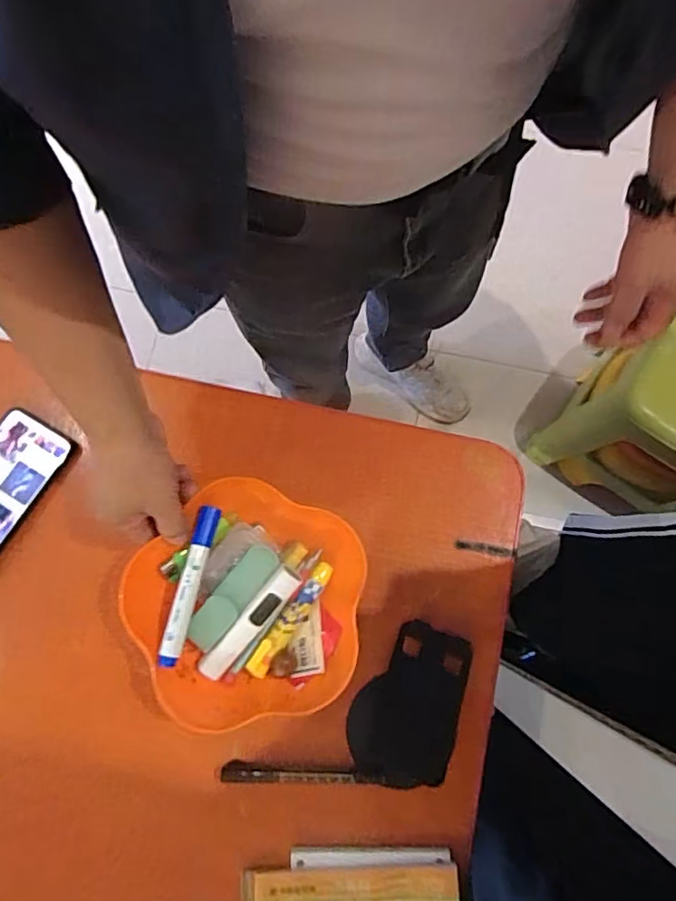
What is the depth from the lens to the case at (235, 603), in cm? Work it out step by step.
Opposite edges: (272, 548), (193, 644)
True span across the line of sight ≈ 10.3 cm
Span in pixels = √((272 − 193)² + (644 − 548)²) = 124 px
Focal length ≈ 570 px
Distance from the camera = focal length × true span ÷ span in pixels = 570 × 10.3 ÷ 124 = 47.3 cm
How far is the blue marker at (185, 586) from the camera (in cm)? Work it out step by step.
Opposite edges: (212, 505), (164, 667)
True span across the line of sight ≈ 13.8 cm
Span in pixels = √((212 − 164)² + (667 − 505)²) = 169 px
Distance from the camera = focal length × true span ÷ span in pixels = 570 × 13.8 ÷ 169 = 46.5 cm
